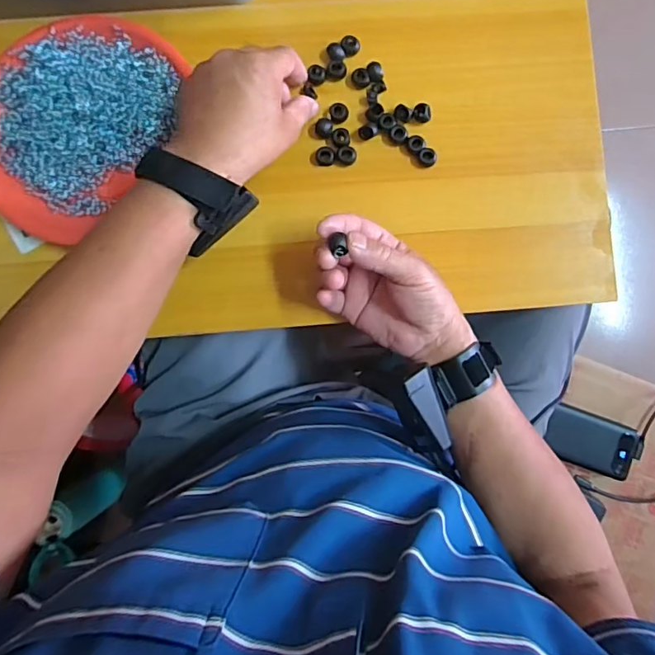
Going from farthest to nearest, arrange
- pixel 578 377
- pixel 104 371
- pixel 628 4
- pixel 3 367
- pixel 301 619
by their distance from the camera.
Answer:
1. pixel 628 4
2. pixel 578 377
3. pixel 104 371
4. pixel 3 367
5. pixel 301 619

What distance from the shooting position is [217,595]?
0.273 meters

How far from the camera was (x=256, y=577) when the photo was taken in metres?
0.289

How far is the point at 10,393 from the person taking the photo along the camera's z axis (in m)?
0.341

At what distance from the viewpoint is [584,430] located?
2.151 feet

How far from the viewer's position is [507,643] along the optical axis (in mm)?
254

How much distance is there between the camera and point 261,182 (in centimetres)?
43.8

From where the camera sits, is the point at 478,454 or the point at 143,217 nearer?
the point at 143,217

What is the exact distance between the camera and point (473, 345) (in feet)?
1.312

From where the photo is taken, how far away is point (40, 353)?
0.345m

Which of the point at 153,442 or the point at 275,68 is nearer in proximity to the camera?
the point at 275,68

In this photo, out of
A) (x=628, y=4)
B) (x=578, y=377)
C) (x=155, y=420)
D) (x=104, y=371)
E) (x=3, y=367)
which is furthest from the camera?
(x=628, y=4)

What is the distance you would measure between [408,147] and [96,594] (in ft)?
1.193

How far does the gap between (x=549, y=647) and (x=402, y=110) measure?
0.391m

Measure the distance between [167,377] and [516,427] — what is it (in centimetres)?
32.8

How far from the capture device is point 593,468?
657 millimetres

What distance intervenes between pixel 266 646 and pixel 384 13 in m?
0.470

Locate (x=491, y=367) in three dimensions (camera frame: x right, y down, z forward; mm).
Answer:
(138, 30, 401)

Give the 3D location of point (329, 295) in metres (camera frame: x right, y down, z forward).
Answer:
(0.005, -0.028, 0.390)

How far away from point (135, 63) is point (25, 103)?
0.094 m

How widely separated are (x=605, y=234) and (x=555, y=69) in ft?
0.527

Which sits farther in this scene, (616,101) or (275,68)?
(616,101)

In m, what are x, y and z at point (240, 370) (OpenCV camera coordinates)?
(-0.079, 0.036, 0.522)
